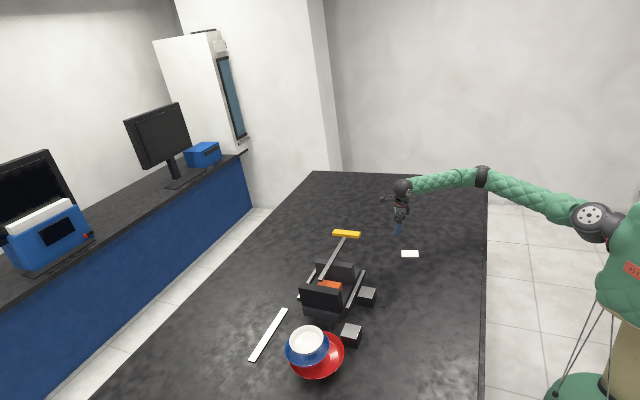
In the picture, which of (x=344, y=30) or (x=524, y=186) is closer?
(x=524, y=186)

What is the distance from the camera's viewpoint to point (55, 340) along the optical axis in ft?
7.959

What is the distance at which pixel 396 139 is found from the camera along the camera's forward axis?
3832mm

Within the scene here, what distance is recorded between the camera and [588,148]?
3165mm

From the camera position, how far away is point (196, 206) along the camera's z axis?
3.565 metres

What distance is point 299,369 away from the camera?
1.348m

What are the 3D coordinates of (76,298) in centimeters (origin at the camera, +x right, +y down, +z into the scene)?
(-177.3, 71.7, 253.6)

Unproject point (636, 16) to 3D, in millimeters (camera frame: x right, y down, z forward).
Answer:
(2391, -1386, 2632)

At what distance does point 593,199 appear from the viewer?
335.1 centimetres

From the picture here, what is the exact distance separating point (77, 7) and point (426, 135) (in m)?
3.553

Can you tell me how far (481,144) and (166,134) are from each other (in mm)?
3063

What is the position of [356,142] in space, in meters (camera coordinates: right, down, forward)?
(0.423, -0.666, 4.037)

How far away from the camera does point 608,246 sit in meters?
1.259

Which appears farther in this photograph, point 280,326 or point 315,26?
point 315,26

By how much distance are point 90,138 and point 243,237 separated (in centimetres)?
177.8

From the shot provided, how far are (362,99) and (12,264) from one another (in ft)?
10.828

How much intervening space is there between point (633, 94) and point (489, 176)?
7.271 feet

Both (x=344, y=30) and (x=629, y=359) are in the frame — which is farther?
(x=344, y=30)

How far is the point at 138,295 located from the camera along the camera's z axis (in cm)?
301.1

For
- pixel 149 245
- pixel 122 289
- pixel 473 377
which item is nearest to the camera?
pixel 473 377

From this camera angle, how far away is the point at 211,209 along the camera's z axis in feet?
12.373

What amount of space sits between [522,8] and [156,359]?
3557 millimetres

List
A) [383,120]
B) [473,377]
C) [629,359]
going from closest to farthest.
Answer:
[473,377] → [629,359] → [383,120]
